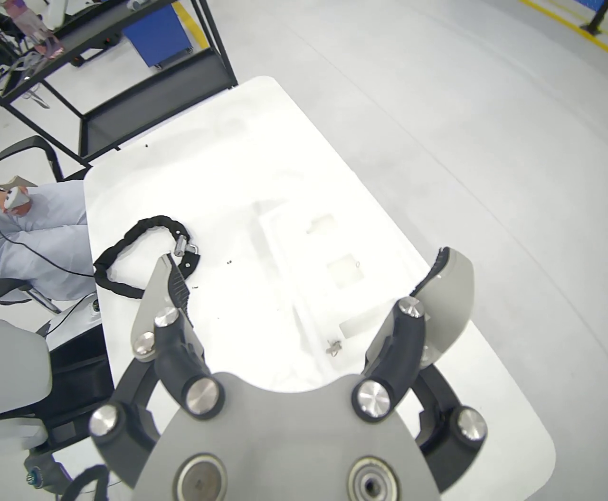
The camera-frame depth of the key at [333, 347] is 33.3 centimeters.
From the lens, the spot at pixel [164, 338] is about 7.7 centimeters away.
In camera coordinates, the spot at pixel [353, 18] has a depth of 165.6 centimeters.
